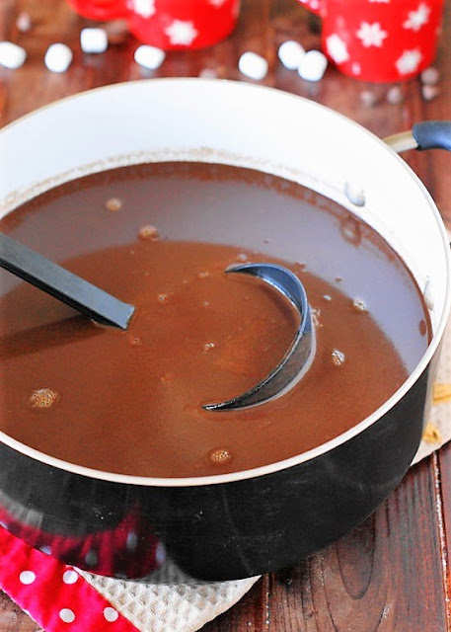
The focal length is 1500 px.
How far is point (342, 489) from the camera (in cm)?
73.6
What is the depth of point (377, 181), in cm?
89.7
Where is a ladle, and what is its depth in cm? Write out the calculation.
Pixel: (294, 352)
Opposite edges: (266, 400), (289, 271)
Span in pixels = sqrt((289 - 266)^2 + (400 - 271)^2) = 131 px
Real span ≈ 7.2 cm
Depth = focal length * real span / span in pixels = 1500 * 7.2 / 131 = 82.4 cm
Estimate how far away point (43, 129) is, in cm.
92.1
